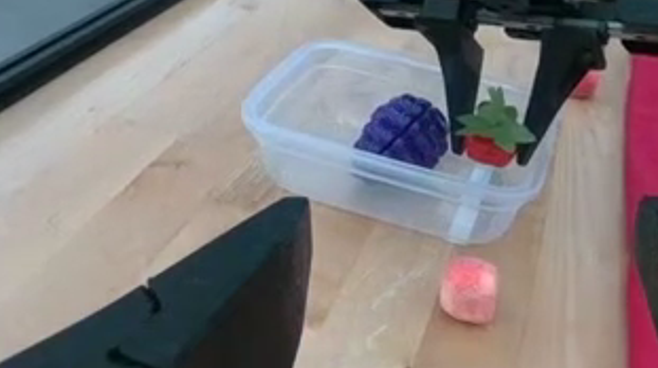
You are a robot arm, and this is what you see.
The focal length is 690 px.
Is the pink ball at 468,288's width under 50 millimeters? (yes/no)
yes
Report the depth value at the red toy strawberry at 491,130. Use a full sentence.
The distance from the camera to the red toy strawberry at 491,130 is 364 millimeters.
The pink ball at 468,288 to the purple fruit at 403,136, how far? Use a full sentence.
The pink ball at 468,288 and the purple fruit at 403,136 sit about 106 millimeters from each other.
